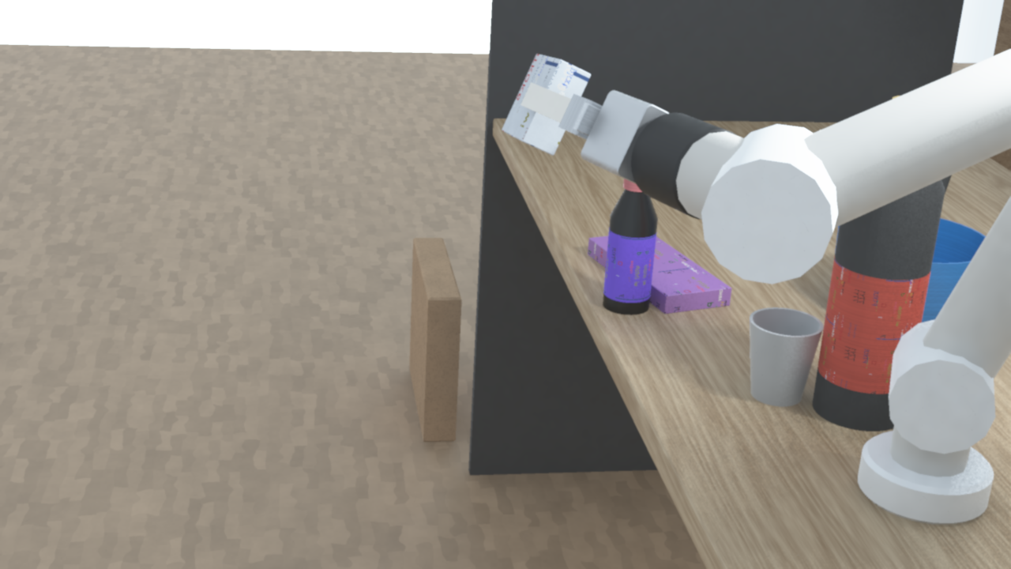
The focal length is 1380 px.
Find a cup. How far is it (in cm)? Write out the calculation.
Location: (782, 354)
Endpoints: (786, 308), (786, 405)
Apparent size = 405 - 308 = 97 px
True size: about 9.9 cm
Depth = focal length * true size / apparent size = 1380 * 9.9 / 97 = 140.8 cm
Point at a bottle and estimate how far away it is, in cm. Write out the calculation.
Location: (630, 253)
Endpoints: (607, 245), (654, 249)
Apparent size = sqrt((654 - 607)^2 + (249 - 245)^2) = 47 px
True size: about 5.2 cm
Depth = focal length * true size / apparent size = 1380 * 5.2 / 47 = 152.7 cm
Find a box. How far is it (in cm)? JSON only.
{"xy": [535, 122], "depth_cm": 115.5}
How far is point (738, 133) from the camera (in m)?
2.268
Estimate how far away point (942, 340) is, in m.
1.131
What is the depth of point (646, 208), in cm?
150.4
